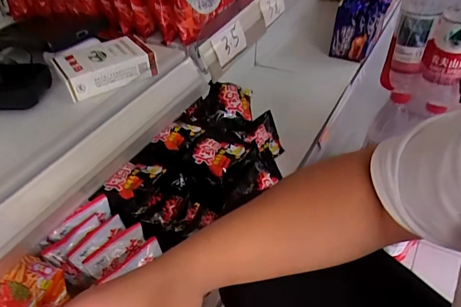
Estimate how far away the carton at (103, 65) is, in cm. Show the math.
Edges: (64, 82), (153, 51)
Real size ≈ 9.2 cm
Apparent size = √((153 - 64)² + (82 - 51)²) = 94 px
Focal length ≈ 370 px
Distance = focal length × real size / apparent size = 370 × 9.2 / 94 = 36.2 cm
